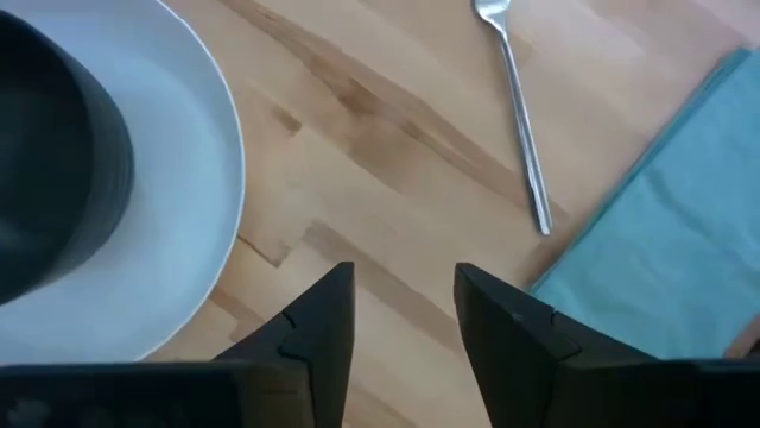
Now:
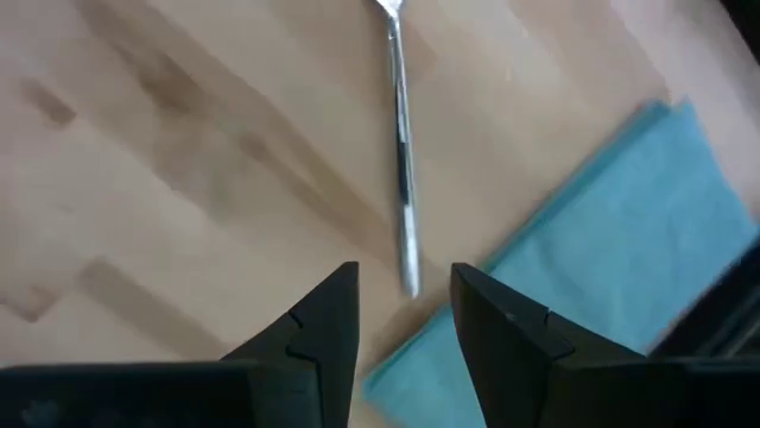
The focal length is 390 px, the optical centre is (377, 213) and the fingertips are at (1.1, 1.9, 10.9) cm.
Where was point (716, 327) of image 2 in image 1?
out of view
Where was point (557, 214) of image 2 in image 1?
[658, 154]
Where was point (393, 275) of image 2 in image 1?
[528, 218]
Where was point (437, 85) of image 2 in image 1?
[540, 70]
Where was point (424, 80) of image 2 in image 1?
[528, 65]
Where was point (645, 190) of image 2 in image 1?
[744, 123]
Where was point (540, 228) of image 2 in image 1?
[647, 168]
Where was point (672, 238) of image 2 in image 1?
out of view
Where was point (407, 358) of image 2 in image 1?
[549, 283]
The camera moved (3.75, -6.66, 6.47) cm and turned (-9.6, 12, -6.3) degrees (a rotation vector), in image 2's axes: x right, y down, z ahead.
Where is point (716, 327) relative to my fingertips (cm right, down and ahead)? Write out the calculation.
In image 1: out of view, so can't triangulate
Depth ≈ 24.5 cm
Right of the camera ≈ 21.6 cm
Down from the camera ≈ 7.3 cm
From the fingertips = (right, down, depth) - fingertips = (21.6, 7.3, 24.5) - (1.1, 1.9, 10.9) = (20.5, 5.4, 13.6) cm
Is that point where the fingertips would close? no
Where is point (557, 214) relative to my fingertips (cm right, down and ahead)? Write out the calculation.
In image 1: (658, 154)
Lens distortion: small
With the camera's turn undone = (658, 154) rotated by (9.6, -12, 6.3) degrees = (563, 121)
Shift in y = 121 - 214 = -93 px
Pixels from centre = 121 - 213 = -92 px
Depth = (focal length * move down - pixels from centre * move ahead) / shift = (390 * (-6.66) - (-92) * 6.47) / (-93) = (-2597.4 - (-595.24)) / (-93) = -2002.16 / (-93) = 21.5 cm
Right of the camera = (x - centre x) * depth / focal length = (557 - 377) * 21.5 / 390 = 9.9 cm
Down from the camera = (y - centre y) * depth / focal length = (214 - 213) * 21.5 / 390 = 0.1 cm
From the fingertips = (right, down, depth) - fingertips = (9.9, 0.1, 21.5) - (1.1, 1.9, 10.9) = (8.8, -1.8, 10.6) cm
Is that point where the fingertips would close? no
